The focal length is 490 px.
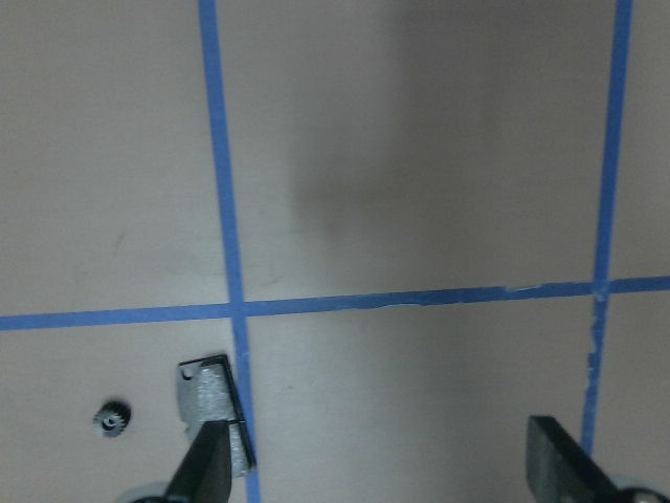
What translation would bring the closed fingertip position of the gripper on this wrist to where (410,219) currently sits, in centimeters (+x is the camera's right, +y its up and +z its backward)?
(3.4, 7.9, -14.8)

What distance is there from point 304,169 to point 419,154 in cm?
7.1

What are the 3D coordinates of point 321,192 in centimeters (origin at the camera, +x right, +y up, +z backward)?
(-1.0, 3.8, -30.3)

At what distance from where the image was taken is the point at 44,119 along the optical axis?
11.37 inches

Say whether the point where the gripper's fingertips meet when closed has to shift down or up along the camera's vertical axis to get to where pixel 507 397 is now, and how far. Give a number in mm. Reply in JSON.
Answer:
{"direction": "down", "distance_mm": 43}

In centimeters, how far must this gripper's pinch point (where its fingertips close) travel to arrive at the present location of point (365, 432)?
19.5

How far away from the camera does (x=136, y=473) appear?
0.347 metres

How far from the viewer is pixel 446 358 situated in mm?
331

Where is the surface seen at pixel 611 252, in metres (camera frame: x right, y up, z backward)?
(0.179, 0.001, -0.316)

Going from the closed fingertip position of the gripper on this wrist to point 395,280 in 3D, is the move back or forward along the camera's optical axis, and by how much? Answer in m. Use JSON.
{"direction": "forward", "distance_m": 0.157}

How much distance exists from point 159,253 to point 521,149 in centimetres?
23.6

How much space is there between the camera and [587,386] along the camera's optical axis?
1.110ft

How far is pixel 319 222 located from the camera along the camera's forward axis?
307 millimetres

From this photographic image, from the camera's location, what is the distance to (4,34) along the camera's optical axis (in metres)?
0.278

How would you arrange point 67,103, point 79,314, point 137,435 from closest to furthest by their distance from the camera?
point 67,103, point 79,314, point 137,435

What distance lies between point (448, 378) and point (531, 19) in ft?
0.759

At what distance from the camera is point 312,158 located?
0.976 feet

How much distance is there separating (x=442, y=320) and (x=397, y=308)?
3.2cm

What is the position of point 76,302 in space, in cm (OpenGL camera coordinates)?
(-17.0, -3.2, -31.6)

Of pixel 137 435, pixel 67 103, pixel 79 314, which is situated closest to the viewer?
pixel 67 103

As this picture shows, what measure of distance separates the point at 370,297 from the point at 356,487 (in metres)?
0.146

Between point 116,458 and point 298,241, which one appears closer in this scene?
point 298,241

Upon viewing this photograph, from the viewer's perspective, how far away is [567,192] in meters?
0.306

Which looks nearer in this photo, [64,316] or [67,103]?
[67,103]

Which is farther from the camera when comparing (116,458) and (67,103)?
(116,458)

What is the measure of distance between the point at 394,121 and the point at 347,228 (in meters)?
0.072

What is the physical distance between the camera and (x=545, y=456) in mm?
131
